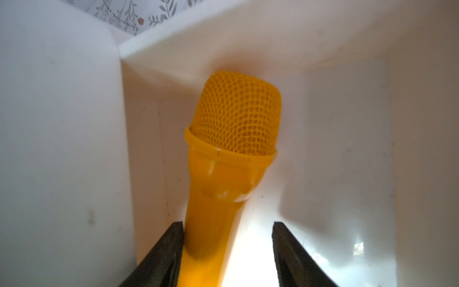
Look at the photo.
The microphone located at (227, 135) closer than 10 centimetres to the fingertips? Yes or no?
yes
